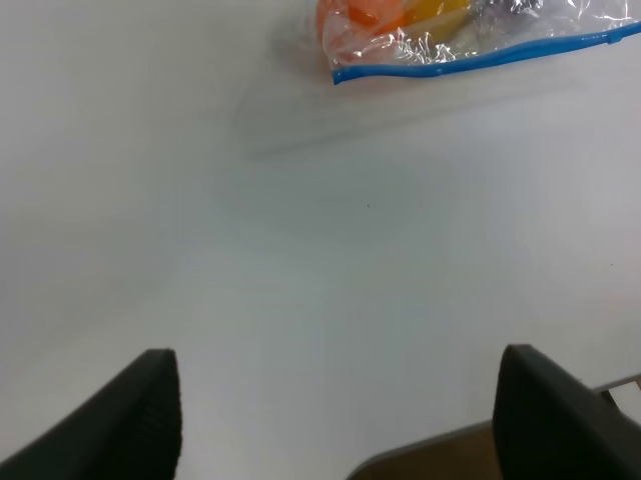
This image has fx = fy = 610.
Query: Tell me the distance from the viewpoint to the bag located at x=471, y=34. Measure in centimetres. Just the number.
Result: 61.4
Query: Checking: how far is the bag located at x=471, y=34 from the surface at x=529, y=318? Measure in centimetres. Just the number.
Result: 32.8
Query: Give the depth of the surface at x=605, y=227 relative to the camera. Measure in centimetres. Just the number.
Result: 47.0
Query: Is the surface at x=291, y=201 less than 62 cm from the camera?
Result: yes
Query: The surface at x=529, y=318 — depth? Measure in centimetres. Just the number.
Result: 41.7
